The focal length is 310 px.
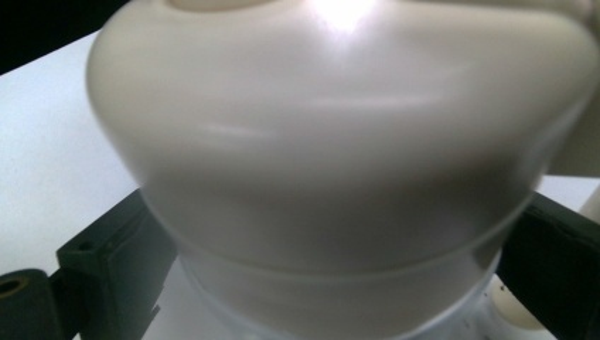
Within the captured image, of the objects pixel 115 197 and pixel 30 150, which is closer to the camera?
pixel 115 197

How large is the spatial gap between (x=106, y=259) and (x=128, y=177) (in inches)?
5.98

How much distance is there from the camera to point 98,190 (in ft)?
0.615

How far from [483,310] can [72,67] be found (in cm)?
39.7

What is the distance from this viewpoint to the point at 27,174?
0.666ft

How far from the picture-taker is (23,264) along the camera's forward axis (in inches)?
6.09

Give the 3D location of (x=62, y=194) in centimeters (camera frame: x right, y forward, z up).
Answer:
(-14.5, 18.8, -1.5)

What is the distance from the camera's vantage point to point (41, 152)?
220mm

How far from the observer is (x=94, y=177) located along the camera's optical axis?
7.72 inches

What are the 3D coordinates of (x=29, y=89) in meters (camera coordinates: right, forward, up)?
(-0.256, 0.289, 0.075)

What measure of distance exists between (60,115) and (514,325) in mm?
323

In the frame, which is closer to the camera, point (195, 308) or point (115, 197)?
point (195, 308)

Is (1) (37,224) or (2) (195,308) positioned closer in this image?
(2) (195,308)

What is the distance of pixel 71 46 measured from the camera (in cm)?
35.6

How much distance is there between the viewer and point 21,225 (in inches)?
6.80

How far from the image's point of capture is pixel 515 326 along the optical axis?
10.0 cm

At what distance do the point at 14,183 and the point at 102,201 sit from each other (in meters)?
0.072
